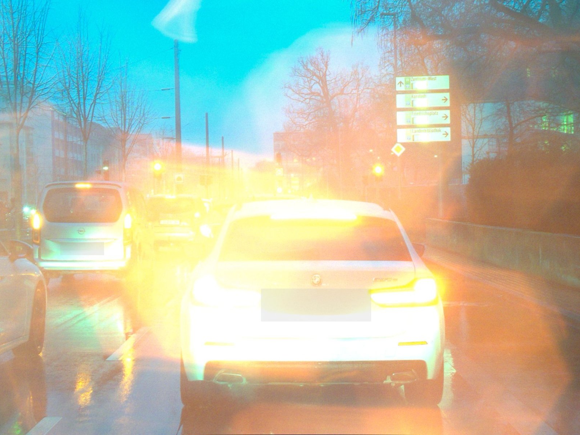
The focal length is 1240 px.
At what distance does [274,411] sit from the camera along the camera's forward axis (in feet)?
25.6

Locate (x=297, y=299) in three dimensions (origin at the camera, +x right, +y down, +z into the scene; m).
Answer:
(0.04, 0.52, 7.89)

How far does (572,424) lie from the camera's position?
304 inches

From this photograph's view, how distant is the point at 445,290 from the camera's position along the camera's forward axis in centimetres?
785

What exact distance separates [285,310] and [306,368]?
39 centimetres

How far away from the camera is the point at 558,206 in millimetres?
25478

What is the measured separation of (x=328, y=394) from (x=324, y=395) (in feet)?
0.20

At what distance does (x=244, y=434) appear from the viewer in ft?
25.5

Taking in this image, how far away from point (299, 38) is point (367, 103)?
332 inches

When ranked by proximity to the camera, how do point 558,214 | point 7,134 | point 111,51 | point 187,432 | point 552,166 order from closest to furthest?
point 187,432, point 7,134, point 558,214, point 552,166, point 111,51

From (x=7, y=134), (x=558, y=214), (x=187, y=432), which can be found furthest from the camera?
(x=558, y=214)

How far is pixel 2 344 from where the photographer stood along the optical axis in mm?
9778

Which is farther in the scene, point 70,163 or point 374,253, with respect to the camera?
point 70,163

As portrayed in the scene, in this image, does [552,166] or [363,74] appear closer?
[552,166]

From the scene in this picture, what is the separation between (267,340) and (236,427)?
1.88ft

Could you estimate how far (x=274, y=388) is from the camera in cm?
779

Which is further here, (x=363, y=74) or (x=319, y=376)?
(x=363, y=74)

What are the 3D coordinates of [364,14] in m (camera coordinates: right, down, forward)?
(2.43, -6.60, 40.65)

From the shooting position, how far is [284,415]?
7775 millimetres

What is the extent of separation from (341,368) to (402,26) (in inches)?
1328

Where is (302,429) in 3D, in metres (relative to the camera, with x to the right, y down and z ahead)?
(0.08, 1.32, 7.82)

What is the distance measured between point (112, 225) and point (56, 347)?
7.17 ft

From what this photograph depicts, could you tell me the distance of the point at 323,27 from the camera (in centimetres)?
4067
